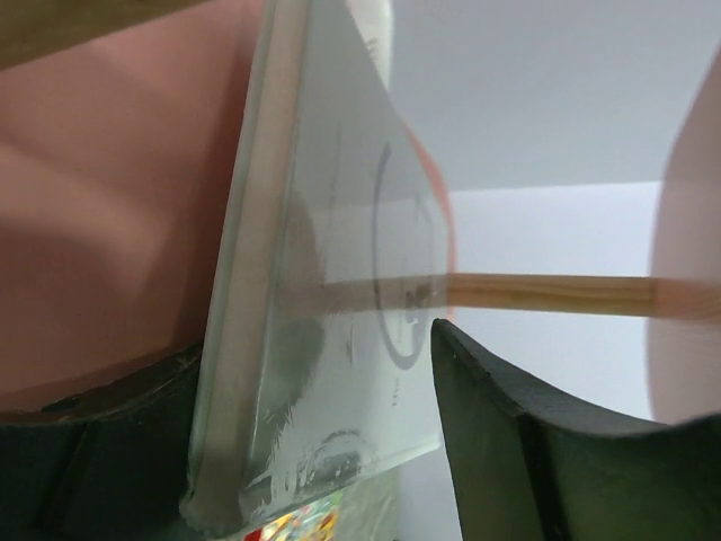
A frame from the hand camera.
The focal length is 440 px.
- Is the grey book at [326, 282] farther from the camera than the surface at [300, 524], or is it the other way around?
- The surface at [300, 524].
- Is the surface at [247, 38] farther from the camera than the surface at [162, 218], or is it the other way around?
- The surface at [247, 38].
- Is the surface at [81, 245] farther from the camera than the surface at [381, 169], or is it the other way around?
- The surface at [381, 169].
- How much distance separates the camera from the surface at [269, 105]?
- 4.5 inches.
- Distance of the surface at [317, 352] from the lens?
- 5.0 inches.
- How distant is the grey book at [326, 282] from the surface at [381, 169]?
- 2.9 inches.
